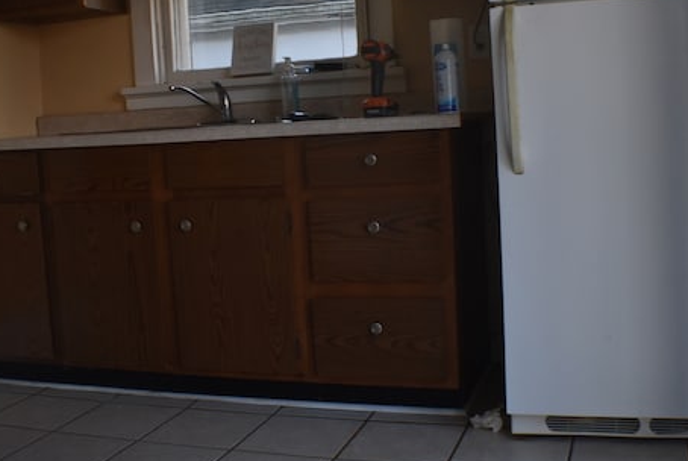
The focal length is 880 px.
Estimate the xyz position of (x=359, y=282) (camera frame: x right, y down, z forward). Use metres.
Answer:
(0.04, 0.14, 2.43)

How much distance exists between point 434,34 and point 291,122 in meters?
0.49

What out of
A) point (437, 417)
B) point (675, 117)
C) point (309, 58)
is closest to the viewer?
point (675, 117)

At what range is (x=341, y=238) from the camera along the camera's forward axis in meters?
2.43

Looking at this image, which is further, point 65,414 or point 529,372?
point 65,414

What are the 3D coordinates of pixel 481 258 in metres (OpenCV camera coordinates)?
(0.42, 0.09, 2.71)

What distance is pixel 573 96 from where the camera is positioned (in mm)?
2069

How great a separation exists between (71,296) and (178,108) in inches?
31.2

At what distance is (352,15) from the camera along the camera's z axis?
117 inches

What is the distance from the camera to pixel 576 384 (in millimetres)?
2155

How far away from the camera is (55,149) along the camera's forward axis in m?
2.72

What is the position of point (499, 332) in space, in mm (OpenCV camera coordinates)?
(499, 328, 2866)

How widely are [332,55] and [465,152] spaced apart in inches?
28.6

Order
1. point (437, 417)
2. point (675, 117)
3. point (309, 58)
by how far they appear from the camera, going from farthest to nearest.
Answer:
point (309, 58)
point (437, 417)
point (675, 117)

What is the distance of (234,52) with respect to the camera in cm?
308

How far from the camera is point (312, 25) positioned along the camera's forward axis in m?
3.02

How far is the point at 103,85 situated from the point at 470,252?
5.18 ft

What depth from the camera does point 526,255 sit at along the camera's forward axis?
2146 millimetres

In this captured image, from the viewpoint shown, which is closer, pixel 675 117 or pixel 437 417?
pixel 675 117

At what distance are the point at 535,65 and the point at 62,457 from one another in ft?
5.01

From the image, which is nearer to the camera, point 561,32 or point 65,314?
point 561,32

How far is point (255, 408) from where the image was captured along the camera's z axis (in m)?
2.59

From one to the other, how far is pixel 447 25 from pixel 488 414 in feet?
3.59
